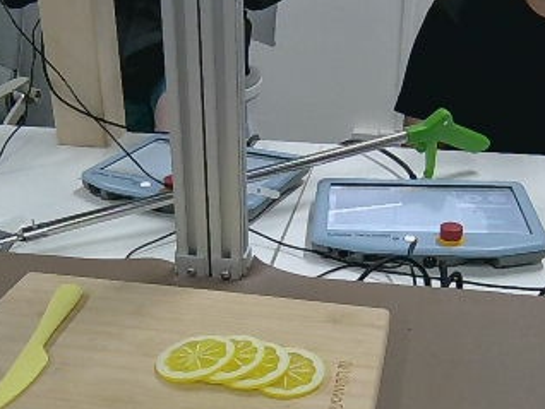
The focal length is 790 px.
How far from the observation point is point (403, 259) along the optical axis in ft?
3.185

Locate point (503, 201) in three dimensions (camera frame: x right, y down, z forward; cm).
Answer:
(32.2, -0.5, 110.5)

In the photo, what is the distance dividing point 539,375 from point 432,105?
94.8 centimetres

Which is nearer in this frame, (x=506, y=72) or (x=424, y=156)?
(x=424, y=156)

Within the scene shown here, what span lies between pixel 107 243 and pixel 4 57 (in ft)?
5.308

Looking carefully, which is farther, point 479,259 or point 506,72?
point 506,72

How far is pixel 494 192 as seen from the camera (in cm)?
113.2

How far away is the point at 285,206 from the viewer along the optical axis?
116.3 centimetres

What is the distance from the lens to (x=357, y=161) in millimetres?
1289

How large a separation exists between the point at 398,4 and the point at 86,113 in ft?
4.659

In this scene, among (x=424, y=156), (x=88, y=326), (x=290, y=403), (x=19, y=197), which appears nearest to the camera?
(x=290, y=403)

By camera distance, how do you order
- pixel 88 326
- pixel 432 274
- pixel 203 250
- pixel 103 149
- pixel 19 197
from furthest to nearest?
pixel 103 149, pixel 19 197, pixel 432 274, pixel 203 250, pixel 88 326

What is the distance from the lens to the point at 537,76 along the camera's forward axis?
4.628 ft

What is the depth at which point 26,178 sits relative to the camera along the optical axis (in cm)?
127.9

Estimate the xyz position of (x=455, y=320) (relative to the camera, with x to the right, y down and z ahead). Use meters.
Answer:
(0.157, 0.100, 0.673)

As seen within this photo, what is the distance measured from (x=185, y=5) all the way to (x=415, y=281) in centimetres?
44.4

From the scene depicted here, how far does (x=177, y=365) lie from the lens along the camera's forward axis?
57.6 cm

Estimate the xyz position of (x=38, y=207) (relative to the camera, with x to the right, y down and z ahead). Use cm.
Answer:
(-34.3, 0.6, 117.6)

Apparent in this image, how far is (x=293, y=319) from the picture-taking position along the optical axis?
2.118ft

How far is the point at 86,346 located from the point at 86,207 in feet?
1.927

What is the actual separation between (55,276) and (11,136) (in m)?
0.833

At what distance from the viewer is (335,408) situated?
0.538 metres

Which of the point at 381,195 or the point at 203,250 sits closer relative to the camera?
the point at 203,250
